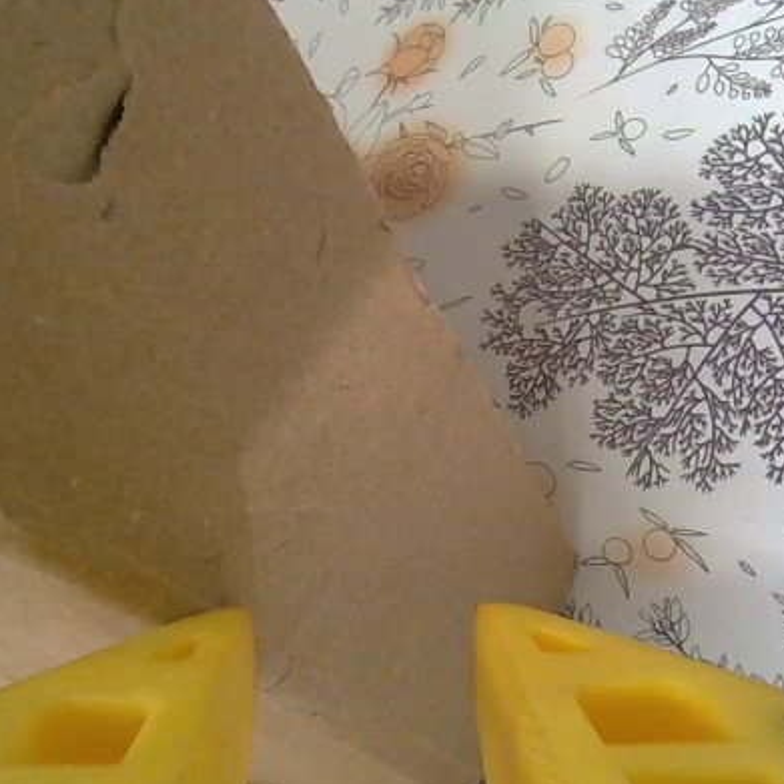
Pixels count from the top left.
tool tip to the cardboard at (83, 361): 48 mm
